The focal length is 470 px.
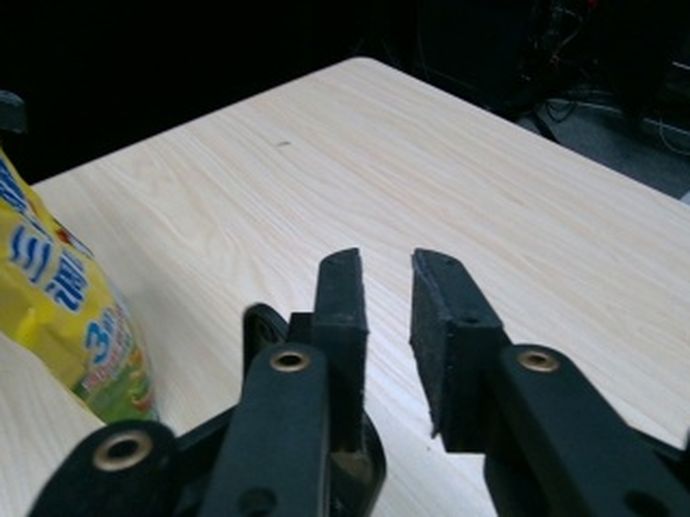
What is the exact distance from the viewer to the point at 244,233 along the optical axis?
1.343ft

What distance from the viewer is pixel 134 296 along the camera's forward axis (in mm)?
363

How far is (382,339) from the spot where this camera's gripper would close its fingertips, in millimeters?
229

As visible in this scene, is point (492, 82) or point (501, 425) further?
point (492, 82)

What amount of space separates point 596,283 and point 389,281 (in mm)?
164

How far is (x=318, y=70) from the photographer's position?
5.256ft

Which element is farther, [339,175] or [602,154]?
[602,154]

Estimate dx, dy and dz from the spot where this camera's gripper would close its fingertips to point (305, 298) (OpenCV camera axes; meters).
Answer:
(-0.040, 0.024, 0.247)

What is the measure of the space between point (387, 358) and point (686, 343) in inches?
8.43

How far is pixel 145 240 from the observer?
1.329ft

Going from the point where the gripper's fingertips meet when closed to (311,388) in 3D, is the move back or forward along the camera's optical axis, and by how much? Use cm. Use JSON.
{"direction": "back", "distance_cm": 4.8}

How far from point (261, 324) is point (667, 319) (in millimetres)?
325

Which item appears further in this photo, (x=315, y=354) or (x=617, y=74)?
(x=617, y=74)

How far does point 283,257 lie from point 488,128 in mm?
290

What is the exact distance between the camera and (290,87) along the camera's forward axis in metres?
0.591

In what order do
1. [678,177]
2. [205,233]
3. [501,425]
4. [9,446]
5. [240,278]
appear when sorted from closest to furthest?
1. [501,425]
2. [9,446]
3. [240,278]
4. [205,233]
5. [678,177]

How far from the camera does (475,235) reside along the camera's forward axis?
406 millimetres

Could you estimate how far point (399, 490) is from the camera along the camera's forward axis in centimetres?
26.5

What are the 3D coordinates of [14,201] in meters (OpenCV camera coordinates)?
(-0.158, -0.027, 0.222)

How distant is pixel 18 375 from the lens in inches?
12.49

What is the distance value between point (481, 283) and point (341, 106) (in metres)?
0.297

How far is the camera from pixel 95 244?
40.3 cm

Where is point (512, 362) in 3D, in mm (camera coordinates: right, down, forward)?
(25, 16, 70)

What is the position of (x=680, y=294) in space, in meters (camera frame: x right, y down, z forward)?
(0.260, 0.028, 0.360)

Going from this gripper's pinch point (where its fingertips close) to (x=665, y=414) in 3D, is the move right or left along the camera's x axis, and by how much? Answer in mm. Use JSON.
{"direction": "right", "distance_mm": 194}

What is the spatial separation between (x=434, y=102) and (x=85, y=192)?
1.301ft

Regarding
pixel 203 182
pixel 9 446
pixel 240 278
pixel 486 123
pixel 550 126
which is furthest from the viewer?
pixel 550 126
